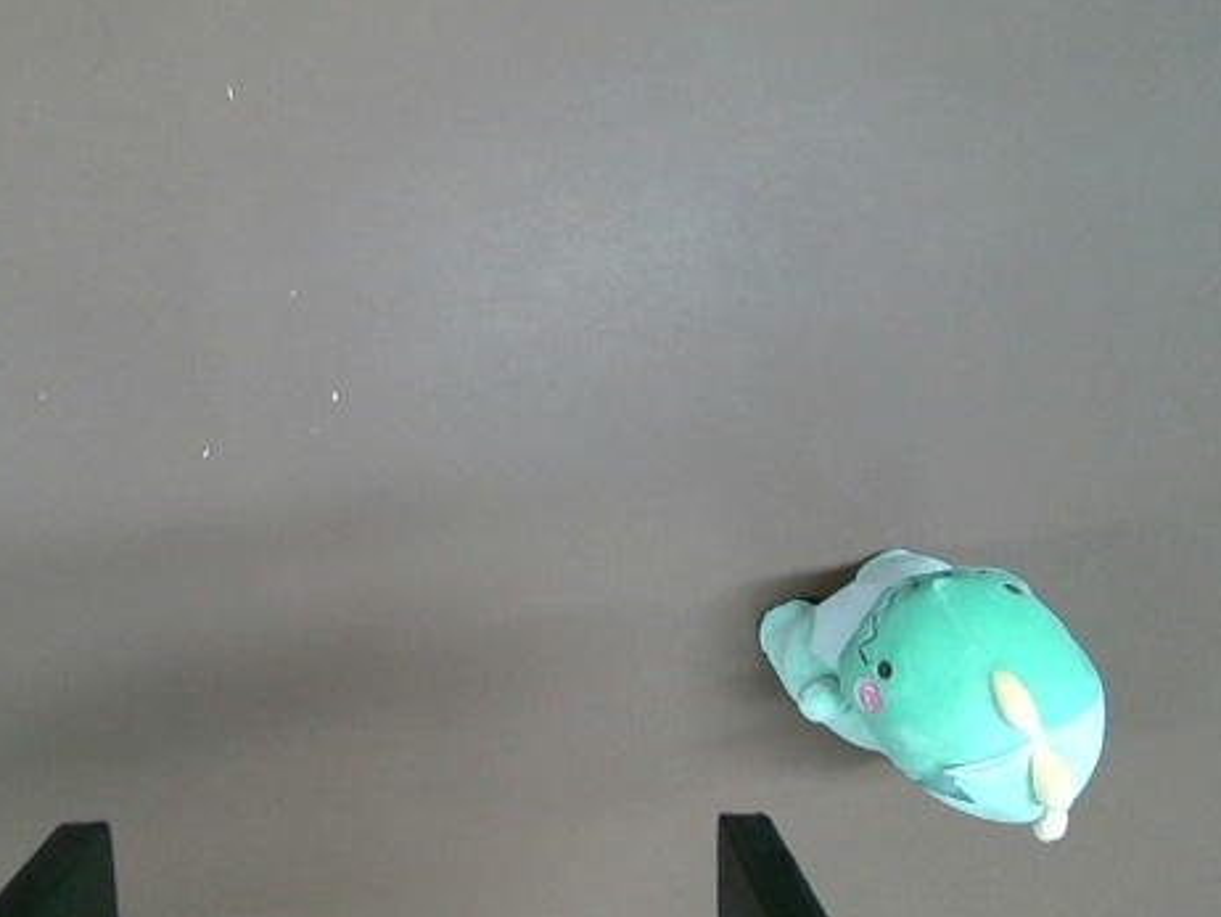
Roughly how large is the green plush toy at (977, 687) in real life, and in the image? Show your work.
Real size: about 14.7 cm
Endpoints: (833, 597), (1095, 762)
Apparent size = sqrt((1095 - 833)^2 + (762 - 597)^2) = 310 px
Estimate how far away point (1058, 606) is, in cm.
60.0
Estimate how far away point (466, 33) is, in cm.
56.4
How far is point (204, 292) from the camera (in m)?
0.577
